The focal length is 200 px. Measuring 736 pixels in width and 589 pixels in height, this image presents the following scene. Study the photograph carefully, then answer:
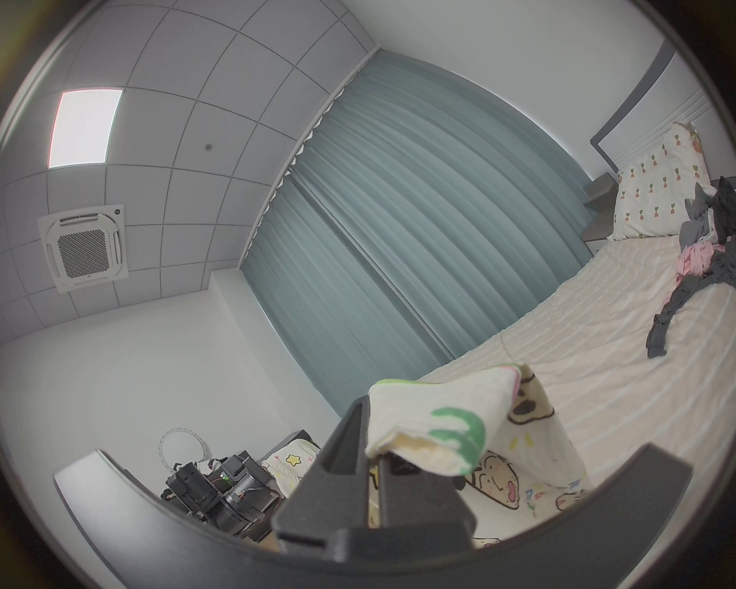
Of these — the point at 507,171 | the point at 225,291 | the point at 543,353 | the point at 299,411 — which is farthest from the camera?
the point at 225,291

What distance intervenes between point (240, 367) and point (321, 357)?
1142 millimetres

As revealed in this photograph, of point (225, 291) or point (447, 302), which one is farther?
point (225, 291)

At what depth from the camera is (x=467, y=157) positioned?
1.16m

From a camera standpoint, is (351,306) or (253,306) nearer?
(351,306)

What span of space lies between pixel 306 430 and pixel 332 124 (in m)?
3.26

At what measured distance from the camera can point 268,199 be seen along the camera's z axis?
84.85 inches

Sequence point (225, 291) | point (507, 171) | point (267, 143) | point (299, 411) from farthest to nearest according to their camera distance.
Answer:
1. point (225, 291)
2. point (299, 411)
3. point (267, 143)
4. point (507, 171)

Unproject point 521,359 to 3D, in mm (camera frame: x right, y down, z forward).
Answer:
(644, 268, 679)

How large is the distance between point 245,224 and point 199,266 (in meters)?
0.85

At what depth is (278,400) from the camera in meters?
2.01

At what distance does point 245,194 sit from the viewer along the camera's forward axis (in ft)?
6.20

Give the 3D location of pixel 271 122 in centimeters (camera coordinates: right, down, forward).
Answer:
(-90.8, -163.6, 140.0)

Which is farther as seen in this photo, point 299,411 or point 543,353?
point 299,411

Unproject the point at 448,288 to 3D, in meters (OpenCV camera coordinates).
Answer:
(0.605, -0.050, 1.418)

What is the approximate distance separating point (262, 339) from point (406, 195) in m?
2.27

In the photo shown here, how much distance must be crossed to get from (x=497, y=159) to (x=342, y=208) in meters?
1.32

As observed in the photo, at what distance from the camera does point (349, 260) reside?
177.3 cm

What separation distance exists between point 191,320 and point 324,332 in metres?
1.90

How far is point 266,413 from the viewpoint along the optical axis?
204.3 cm

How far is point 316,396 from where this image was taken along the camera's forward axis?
2250mm

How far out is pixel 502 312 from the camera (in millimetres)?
1252

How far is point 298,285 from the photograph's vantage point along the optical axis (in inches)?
84.90
